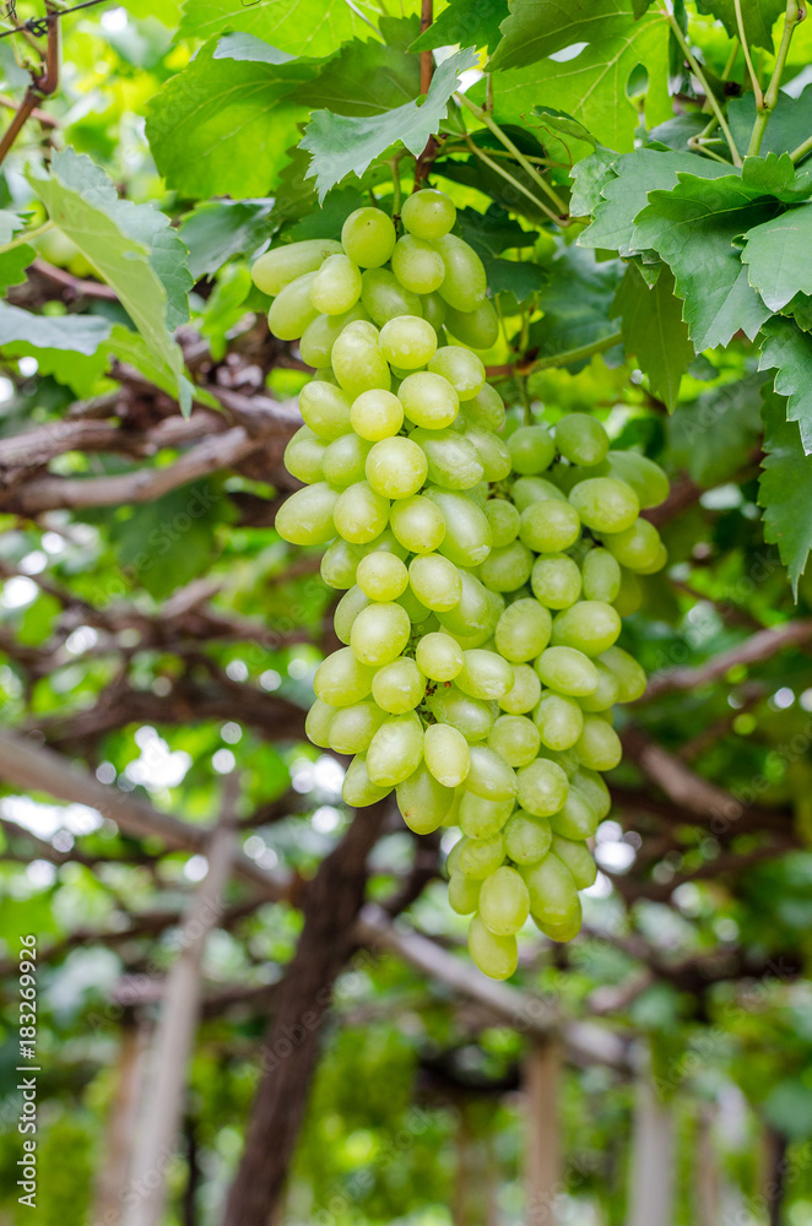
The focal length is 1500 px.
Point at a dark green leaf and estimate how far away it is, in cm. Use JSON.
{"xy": [708, 251], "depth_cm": 43.7}
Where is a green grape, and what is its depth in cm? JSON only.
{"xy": [291, 264], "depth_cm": 48.1}
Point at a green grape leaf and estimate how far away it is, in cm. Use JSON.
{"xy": [120, 253], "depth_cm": 41.5}
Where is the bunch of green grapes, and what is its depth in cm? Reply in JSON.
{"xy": [456, 569], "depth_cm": 43.6}
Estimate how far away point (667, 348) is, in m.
0.500
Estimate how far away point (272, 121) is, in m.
0.521
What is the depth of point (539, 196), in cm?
53.0
